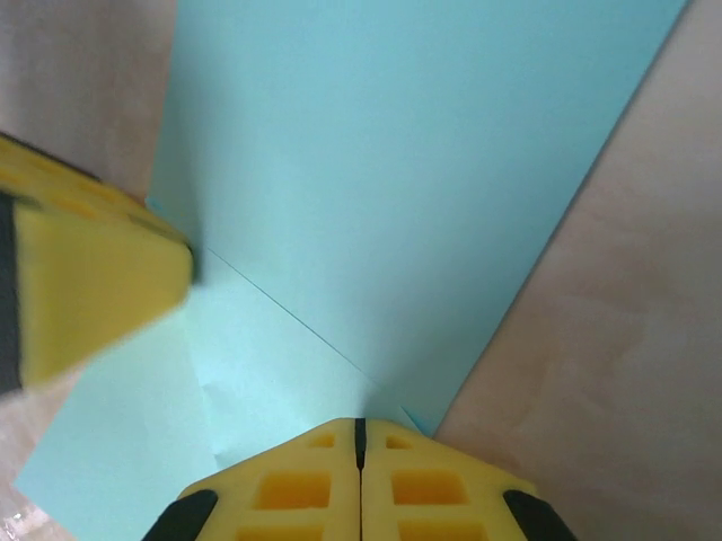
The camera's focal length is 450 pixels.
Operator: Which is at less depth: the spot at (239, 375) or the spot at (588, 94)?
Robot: The spot at (588, 94) is the nearer one.
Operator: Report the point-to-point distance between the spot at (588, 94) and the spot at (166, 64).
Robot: Roughly 93 mm.
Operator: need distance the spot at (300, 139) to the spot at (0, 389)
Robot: That's roughly 74 mm.
